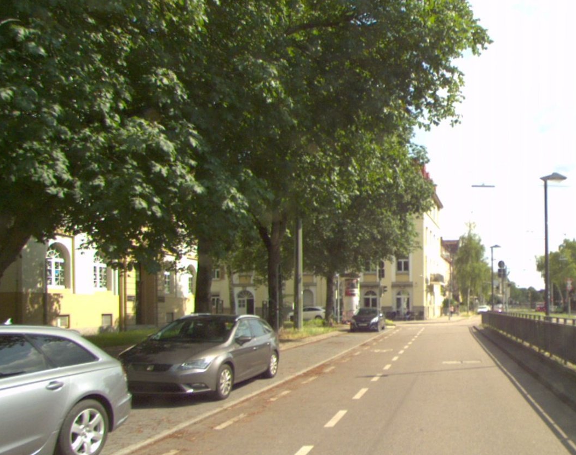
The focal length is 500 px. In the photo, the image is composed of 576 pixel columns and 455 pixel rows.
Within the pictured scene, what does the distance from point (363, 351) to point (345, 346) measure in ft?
6.46

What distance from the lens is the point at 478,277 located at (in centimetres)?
7120

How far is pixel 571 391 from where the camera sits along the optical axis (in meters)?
7.38

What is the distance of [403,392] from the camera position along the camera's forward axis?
9.11m

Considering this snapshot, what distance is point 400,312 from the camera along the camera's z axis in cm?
5197

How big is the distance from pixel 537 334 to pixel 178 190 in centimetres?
864

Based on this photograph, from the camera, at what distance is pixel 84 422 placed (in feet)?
18.8

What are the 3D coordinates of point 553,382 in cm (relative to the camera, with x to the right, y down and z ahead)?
(504, 292, 840)

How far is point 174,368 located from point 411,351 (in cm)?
1057

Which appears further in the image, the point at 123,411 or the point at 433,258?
the point at 433,258

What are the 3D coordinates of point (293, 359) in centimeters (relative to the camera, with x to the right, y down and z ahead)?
(26, 416, 1619)

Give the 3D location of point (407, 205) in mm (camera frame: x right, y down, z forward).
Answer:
(5404, -1100, 22462)

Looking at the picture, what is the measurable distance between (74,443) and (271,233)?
2006 centimetres

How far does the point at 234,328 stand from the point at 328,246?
80.9 ft

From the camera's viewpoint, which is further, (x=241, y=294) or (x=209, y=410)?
(x=241, y=294)

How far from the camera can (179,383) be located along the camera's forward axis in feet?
27.9

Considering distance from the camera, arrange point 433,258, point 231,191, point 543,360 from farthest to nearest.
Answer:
point 433,258, point 543,360, point 231,191

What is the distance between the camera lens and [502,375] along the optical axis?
34.3 feet

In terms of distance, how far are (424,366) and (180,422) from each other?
23.2 ft

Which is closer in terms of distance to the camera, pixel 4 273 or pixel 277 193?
pixel 4 273

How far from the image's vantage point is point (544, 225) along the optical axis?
11.4m

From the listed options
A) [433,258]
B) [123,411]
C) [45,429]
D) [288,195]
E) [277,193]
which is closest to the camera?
[45,429]

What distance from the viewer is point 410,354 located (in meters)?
16.1
